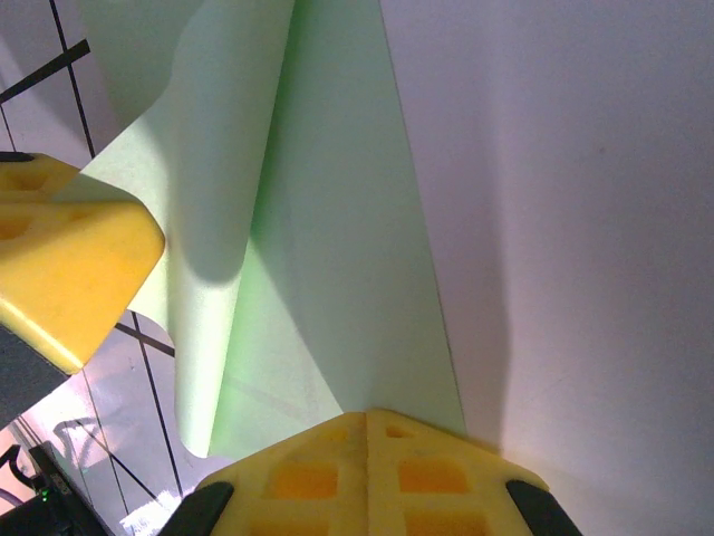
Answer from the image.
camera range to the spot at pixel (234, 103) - 75 mm
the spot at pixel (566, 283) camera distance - 59 mm
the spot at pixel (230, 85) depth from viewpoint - 73 mm
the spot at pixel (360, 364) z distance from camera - 91 mm
